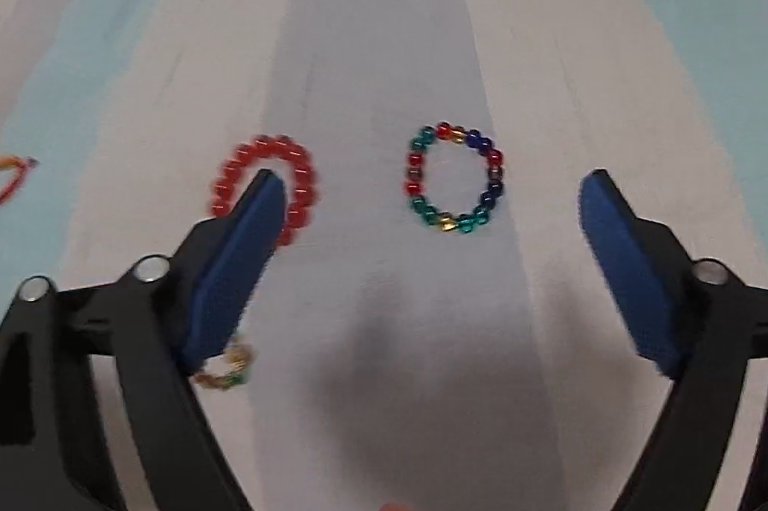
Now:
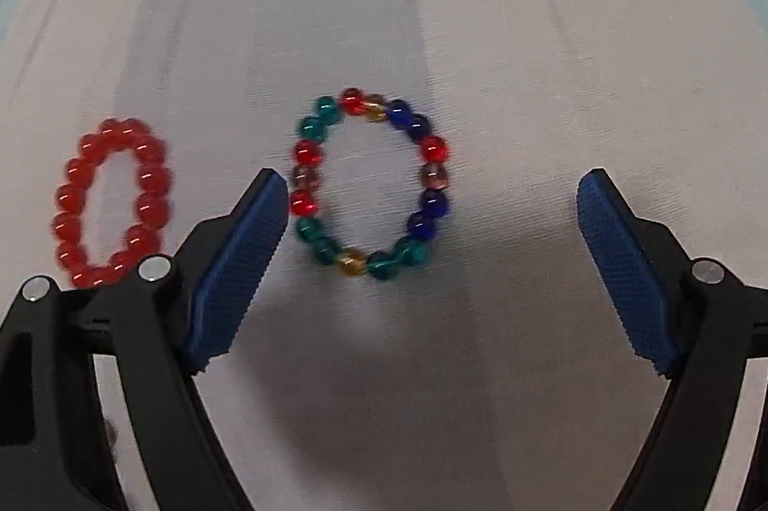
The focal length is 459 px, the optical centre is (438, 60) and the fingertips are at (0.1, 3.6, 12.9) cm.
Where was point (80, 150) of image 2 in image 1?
[236, 155]
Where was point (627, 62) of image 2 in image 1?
[612, 116]
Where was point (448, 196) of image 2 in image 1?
[506, 195]
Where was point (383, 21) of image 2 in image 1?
[460, 83]
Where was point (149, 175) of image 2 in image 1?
[304, 173]
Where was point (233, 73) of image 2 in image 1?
[360, 110]
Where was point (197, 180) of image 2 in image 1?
[338, 180]
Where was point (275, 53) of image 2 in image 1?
[390, 99]
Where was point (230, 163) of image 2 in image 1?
[363, 168]
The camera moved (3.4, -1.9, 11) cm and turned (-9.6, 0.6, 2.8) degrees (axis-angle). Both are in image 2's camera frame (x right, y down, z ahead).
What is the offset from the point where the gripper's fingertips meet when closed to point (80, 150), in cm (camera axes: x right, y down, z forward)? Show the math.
In image 1: (236, 155)
Lens distortion: too large to triangulate
Depth by eye ≈ 15.6 cm
Right of the camera ≈ -16.0 cm
Down from the camera ≈ 4.0 cm
Offset = (right, down, depth) − fingertips = (-16.0, 4.0, 15.6) − (0.1, 3.6, 12.9) = (-16.1, 0.4, 2.7) cm
Would the fingertips close on that exact spot? no
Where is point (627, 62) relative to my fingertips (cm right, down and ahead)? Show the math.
In image 1: (612, 116)
Lens distortion: too large to triangulate
Depth by eye ≈ 16.8 cm
Right of the camera ≈ 7.4 cm
Down from the camera ≈ 0.1 cm
Offset = (right, down, depth) − fingertips = (7.4, 0.1, 16.8) − (0.1, 3.6, 12.9) = (7.3, -3.5, 3.9) cm
Would the fingertips close on that exact spot? no
